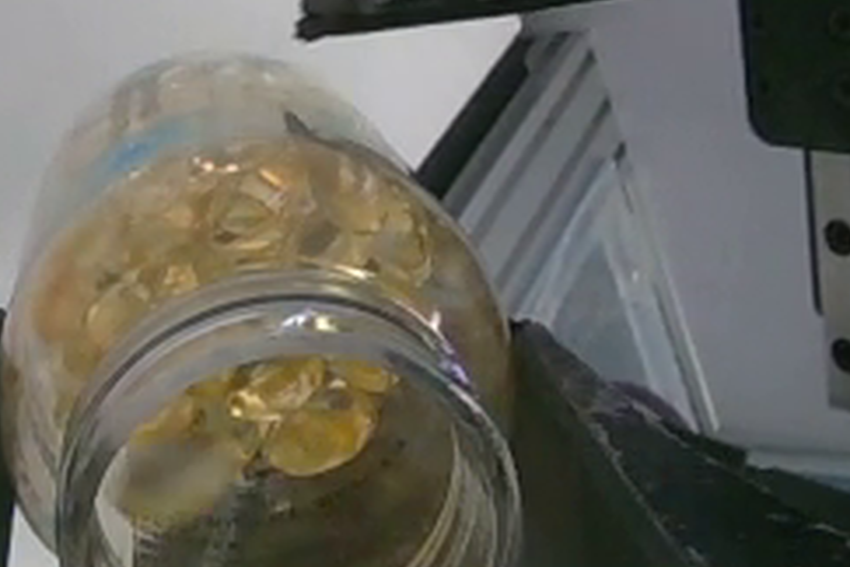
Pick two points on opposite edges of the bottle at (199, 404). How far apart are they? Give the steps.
Physical size ≈ 4.6 cm
Edges: (5, 414), (508, 389)
Apparent size = sqrt((508 - 5)^2 + (414 - 389)^2) = 504 px
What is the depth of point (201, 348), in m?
0.107
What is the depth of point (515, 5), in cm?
15.9
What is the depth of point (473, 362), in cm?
12.5
